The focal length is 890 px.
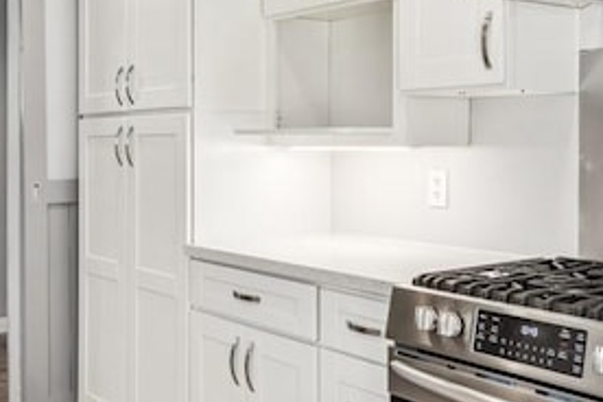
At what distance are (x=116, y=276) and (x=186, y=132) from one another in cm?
77

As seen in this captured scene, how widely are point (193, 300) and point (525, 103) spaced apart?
1.24m

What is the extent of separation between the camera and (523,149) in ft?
8.74

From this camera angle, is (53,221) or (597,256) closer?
(597,256)

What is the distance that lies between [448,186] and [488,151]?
0.19m

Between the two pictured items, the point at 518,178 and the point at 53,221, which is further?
the point at 53,221

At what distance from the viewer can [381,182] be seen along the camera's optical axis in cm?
314

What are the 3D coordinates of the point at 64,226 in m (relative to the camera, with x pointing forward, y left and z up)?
(3.78, 1.02, -0.11)

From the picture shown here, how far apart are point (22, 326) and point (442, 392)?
7.36ft

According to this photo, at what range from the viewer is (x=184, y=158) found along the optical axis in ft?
9.87

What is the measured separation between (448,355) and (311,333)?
0.56 metres

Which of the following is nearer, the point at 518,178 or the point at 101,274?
the point at 518,178

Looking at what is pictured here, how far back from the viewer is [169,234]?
3108 mm

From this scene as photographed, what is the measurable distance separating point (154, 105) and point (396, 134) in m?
1.00

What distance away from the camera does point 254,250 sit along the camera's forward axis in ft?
9.32

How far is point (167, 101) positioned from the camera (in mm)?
3090

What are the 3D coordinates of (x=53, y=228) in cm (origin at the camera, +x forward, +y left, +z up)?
(375, 106, -12)

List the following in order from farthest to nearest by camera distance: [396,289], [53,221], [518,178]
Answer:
[53,221]
[518,178]
[396,289]

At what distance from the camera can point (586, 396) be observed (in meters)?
1.76

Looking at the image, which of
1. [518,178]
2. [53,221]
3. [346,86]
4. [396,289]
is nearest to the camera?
[396,289]

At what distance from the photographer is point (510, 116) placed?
2.70 meters

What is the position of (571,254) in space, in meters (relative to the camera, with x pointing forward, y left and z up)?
(2.54, -0.74, -0.15)

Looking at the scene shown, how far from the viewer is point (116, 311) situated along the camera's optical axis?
345 cm
